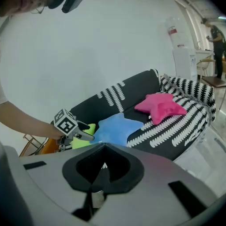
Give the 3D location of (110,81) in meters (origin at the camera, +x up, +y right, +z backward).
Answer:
(0.333, -0.018, -0.677)

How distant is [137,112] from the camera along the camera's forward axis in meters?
0.617

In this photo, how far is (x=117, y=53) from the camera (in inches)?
21.51

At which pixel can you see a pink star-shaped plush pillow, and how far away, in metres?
(159, 106), 0.390 metres

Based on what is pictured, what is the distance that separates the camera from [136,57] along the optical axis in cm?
60.0

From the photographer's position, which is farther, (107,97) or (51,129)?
(107,97)

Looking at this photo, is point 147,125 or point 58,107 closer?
point 147,125

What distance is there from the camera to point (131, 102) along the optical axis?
0.715 m

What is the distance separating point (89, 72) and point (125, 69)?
38.3cm

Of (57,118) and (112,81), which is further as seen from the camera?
(112,81)

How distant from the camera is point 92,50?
1.579ft

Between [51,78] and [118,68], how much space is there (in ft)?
2.363

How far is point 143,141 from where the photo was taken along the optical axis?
388 millimetres

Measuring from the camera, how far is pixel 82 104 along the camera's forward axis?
684mm

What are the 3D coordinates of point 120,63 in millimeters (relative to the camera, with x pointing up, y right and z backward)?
(513, 85, -606)

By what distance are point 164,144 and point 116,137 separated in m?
0.296

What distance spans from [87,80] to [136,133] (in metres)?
0.660

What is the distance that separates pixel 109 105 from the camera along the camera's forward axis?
694mm
